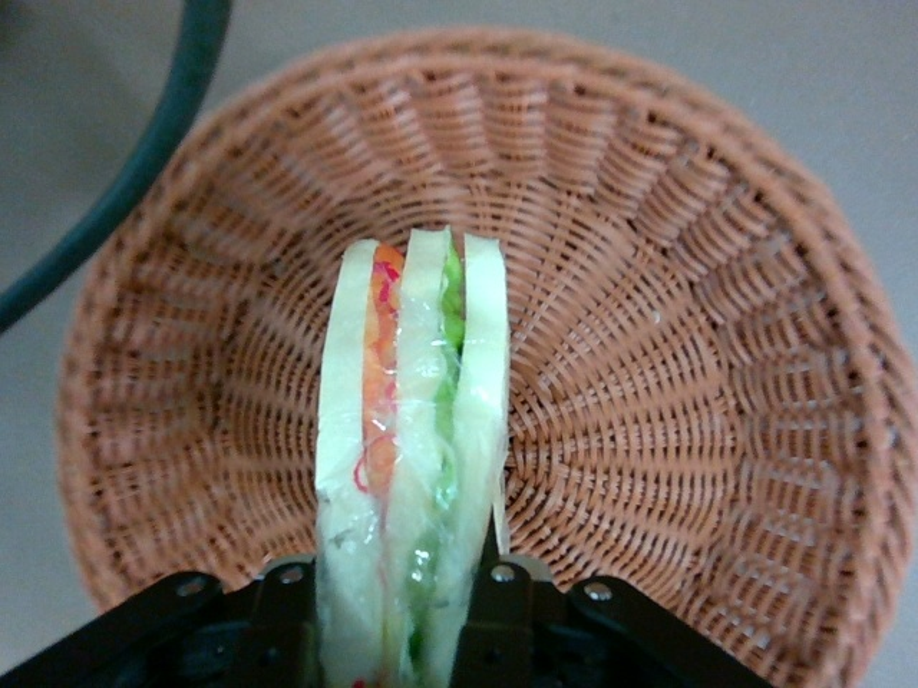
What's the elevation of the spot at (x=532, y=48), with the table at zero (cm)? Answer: 5.6 centimetres
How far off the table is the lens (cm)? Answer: 23.7 centimetres
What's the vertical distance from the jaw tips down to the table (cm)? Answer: 8.3 centimetres
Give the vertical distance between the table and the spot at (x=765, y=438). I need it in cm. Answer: 2.2 centimetres
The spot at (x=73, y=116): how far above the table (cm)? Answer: 0.0 centimetres
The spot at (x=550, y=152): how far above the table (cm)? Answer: 2.7 centimetres
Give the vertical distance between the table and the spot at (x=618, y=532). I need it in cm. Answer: 1.6 centimetres
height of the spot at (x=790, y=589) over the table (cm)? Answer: 4.3 centimetres
